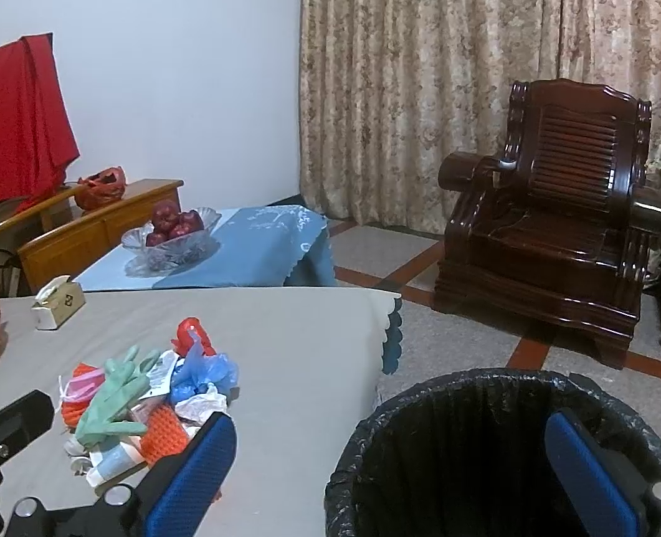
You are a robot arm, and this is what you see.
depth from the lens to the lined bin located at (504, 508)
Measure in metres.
I'd say 0.407 m.
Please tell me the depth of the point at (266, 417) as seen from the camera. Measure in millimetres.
About 428 mm.
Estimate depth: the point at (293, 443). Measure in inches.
15.3 in.
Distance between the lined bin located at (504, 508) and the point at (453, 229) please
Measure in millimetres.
That's roughly 1111 mm.
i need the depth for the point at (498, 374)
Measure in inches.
Close to 15.8 in.
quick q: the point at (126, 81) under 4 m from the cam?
yep
